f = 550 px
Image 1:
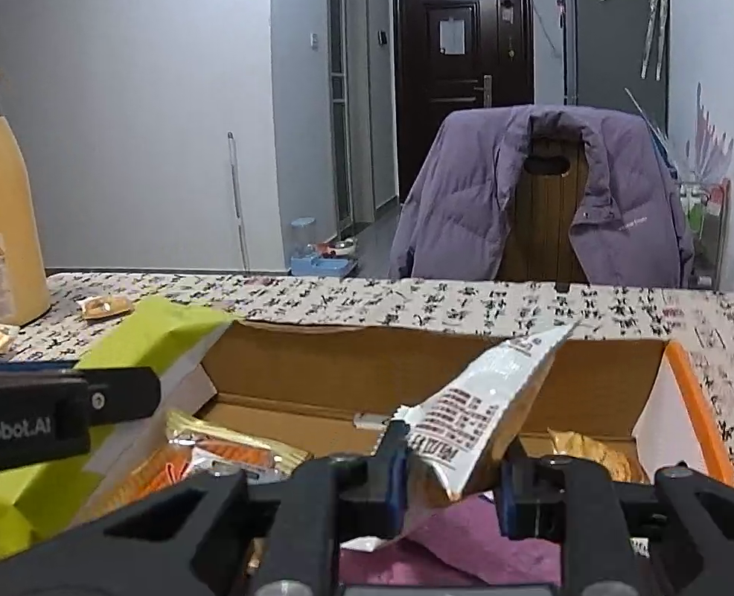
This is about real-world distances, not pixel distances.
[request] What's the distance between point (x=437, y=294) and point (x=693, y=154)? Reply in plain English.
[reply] A straight line from point (x=437, y=294) to point (x=693, y=154) would be 2.04 meters long.
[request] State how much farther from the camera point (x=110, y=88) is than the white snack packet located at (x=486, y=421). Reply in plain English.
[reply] With the white snack packet located at (x=486, y=421) set to zero depth, point (x=110, y=88) sits at 2.72 meters.
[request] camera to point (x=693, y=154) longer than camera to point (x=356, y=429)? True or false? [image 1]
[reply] True.
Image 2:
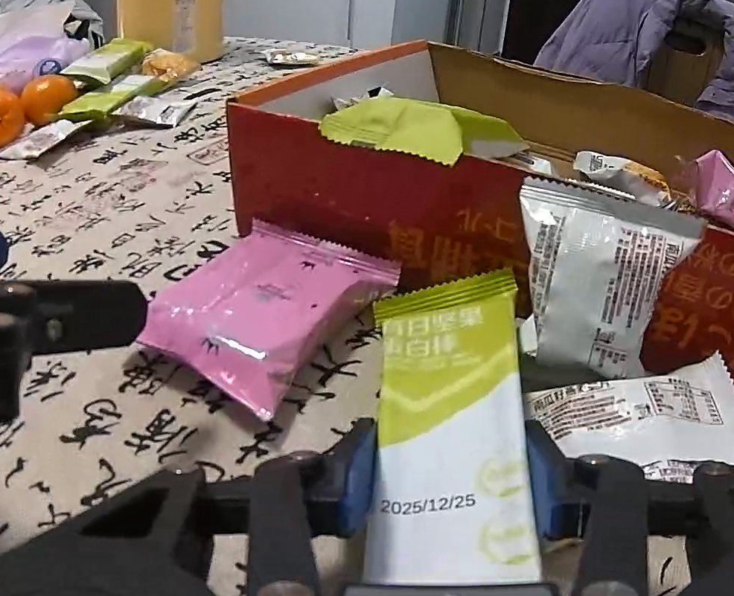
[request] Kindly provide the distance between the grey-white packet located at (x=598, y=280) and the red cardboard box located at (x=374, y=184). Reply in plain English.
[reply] The direct distance between the grey-white packet located at (x=598, y=280) and the red cardboard box located at (x=374, y=184) works out to 0.10 meters.
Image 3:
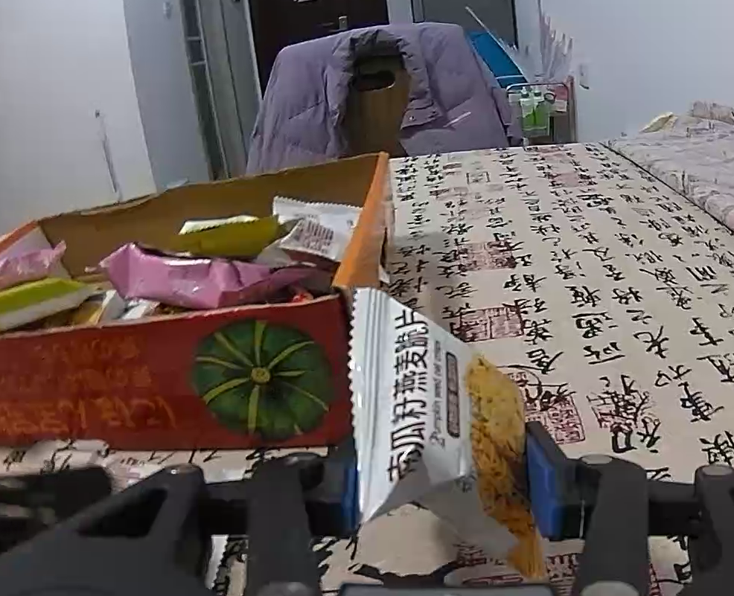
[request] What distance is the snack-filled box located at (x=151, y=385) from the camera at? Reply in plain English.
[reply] The distance from the camera to the snack-filled box located at (x=151, y=385) is 0.22 meters.
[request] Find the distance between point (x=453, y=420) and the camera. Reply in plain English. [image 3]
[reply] The picture puts point (x=453, y=420) at a depth of 0.12 meters.
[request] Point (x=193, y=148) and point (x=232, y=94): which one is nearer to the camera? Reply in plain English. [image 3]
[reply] Between point (x=193, y=148) and point (x=232, y=94), the one more in the foreground is point (x=193, y=148).
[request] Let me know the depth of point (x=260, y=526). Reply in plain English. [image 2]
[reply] The range from the camera to point (x=260, y=526) is 0.07 meters.
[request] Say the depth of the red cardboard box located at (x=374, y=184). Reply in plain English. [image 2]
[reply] From where the picture was taken, the red cardboard box located at (x=374, y=184) is about 0.22 meters away.
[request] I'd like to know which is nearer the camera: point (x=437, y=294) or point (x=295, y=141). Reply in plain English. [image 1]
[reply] From the camera's viewpoint, the closer of point (x=437, y=294) and point (x=295, y=141) is point (x=437, y=294).
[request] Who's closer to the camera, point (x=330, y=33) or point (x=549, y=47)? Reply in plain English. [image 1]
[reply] For point (x=330, y=33) versus point (x=549, y=47), closer to the camera is point (x=330, y=33).
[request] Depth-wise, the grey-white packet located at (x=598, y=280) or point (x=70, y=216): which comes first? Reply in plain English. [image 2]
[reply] For the grey-white packet located at (x=598, y=280) versus point (x=70, y=216), closer to the camera is the grey-white packet located at (x=598, y=280).
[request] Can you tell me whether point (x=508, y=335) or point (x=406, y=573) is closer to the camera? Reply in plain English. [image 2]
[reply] Between point (x=406, y=573) and point (x=508, y=335), the nearer to the camera turns out to be point (x=406, y=573).
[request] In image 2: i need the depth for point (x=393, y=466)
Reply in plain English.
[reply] Point (x=393, y=466) lies at roughly 0.13 meters from the camera.
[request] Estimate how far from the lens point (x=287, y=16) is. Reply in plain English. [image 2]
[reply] The depth of point (x=287, y=16) is 2.78 meters.
